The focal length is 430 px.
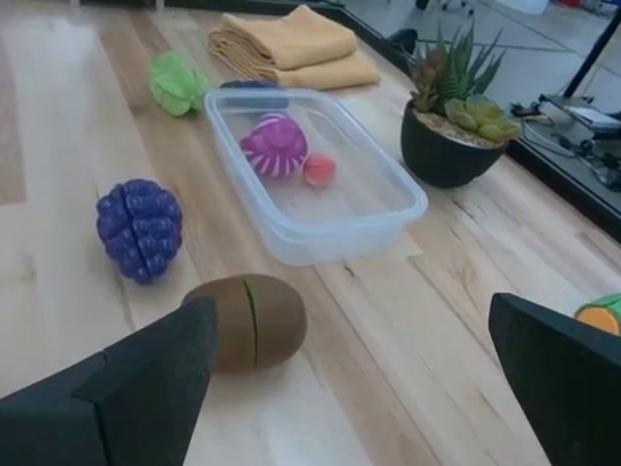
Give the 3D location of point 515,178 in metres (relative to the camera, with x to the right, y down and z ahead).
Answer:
(0.230, -0.061, 0.480)

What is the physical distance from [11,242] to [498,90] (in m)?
3.60

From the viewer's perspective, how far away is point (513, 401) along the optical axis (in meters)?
0.26

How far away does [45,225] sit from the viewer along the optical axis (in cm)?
27.7

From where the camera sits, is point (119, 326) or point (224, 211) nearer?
point (119, 326)

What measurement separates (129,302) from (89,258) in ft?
0.14

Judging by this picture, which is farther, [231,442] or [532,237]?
[532,237]

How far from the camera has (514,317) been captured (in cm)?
9.4

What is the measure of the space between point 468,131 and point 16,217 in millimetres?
356

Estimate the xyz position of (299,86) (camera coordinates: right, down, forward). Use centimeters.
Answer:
(-1.2, -16.8, 49.7)

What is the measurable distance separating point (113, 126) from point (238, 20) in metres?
0.22

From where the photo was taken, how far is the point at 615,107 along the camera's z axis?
334.7 centimetres

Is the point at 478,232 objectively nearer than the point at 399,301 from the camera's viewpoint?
No

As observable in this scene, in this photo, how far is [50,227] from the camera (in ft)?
0.91

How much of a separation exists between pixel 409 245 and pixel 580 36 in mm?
6169

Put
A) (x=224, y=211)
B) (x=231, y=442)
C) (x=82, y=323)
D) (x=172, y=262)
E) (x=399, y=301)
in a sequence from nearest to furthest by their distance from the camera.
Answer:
(x=231, y=442) → (x=82, y=323) → (x=172, y=262) → (x=399, y=301) → (x=224, y=211)

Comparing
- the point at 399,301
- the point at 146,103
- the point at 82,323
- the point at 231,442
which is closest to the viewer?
the point at 231,442

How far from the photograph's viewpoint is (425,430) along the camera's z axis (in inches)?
9.18

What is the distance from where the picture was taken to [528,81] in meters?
3.59

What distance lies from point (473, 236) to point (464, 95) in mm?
131

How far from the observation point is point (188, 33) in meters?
0.56

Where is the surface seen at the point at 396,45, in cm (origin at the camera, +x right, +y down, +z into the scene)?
(13.4, -29.2, 67.2)

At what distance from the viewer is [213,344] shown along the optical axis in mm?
102
